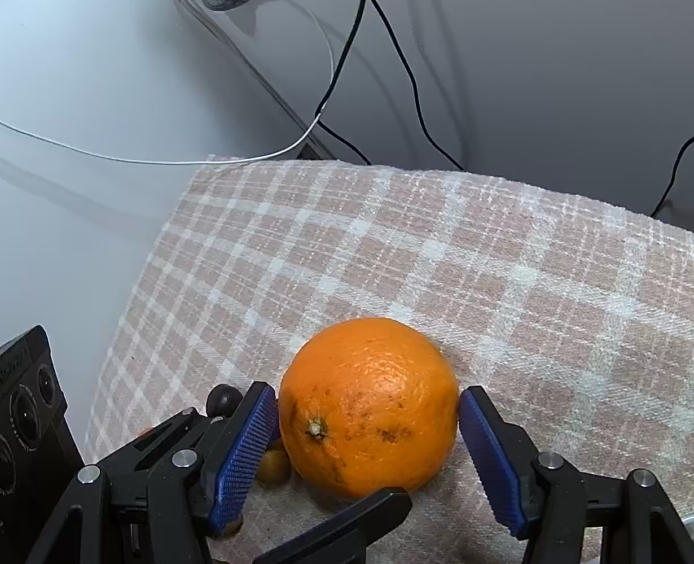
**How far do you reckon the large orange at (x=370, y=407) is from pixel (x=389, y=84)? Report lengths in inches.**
~13.1 inches

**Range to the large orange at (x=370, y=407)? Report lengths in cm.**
Roughly 10.2 centimetres from the viewpoint.

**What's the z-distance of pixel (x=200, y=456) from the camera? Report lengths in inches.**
2.8 inches from the camera.

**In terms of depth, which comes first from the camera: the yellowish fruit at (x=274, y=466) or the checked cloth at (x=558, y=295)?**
Should be the checked cloth.

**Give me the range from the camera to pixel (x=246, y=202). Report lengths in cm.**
Maybe 27.7 centimetres.

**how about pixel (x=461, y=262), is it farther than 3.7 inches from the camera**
Yep.

